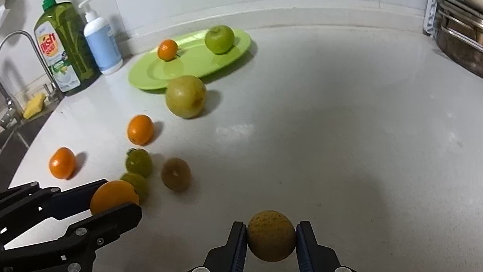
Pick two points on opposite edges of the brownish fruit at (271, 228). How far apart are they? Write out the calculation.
Actual span ≈ 2.7 cm
Edge pixels: (271, 210), (271, 262)
Span in the image = 262 - 210 = 52 px
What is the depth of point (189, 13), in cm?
41.5
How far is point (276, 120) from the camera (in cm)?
25.0
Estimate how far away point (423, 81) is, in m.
0.29
